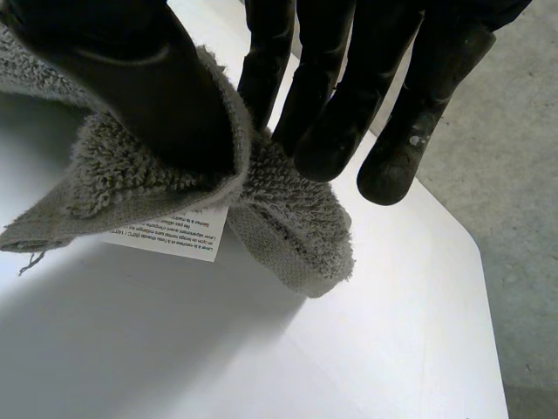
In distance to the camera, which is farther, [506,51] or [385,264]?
[506,51]

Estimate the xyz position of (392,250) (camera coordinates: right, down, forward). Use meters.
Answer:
(0.137, 0.052, 0.401)

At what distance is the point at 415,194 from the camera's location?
1.998 ft

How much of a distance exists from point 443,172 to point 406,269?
0.346 meters

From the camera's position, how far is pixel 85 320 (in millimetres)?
164

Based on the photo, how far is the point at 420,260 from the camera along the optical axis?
1.424ft

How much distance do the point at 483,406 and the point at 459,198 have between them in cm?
42.4

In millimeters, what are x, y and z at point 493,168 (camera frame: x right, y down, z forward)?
(397, -70, 623)

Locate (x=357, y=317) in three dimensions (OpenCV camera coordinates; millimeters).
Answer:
(69, 93, 287)

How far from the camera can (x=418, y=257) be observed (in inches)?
17.24

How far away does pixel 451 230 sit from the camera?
61.0 cm

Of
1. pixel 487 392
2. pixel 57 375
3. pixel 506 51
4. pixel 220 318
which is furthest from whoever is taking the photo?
pixel 506 51

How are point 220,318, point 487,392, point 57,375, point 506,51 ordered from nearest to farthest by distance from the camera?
point 57,375
point 220,318
point 487,392
point 506,51

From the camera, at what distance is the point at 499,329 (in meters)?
0.736

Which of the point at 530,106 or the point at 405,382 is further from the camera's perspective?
the point at 530,106

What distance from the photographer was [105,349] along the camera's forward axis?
163 millimetres

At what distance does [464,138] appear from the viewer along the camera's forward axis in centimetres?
62.4

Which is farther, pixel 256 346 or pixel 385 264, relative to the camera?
pixel 385 264

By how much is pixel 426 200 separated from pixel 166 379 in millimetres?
574

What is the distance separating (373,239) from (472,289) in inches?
8.80

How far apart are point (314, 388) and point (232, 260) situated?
9.9cm

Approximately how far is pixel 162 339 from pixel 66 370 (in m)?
0.045

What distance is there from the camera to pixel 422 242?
18.81 inches
